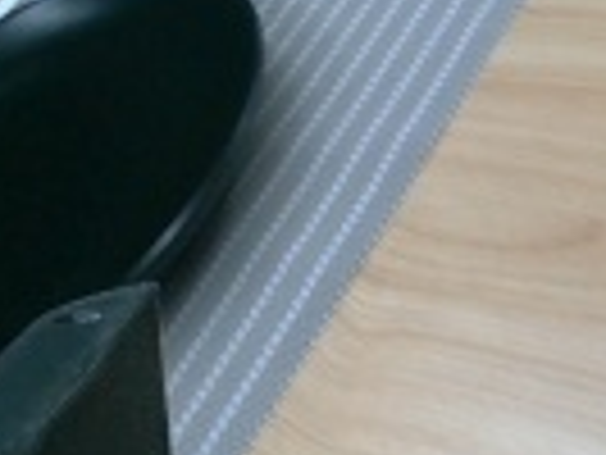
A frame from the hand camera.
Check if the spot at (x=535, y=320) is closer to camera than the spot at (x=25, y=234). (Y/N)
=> Y
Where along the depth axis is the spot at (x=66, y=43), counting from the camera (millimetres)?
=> 414
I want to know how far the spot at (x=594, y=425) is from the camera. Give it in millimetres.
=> 210
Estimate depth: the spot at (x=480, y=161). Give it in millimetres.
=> 281
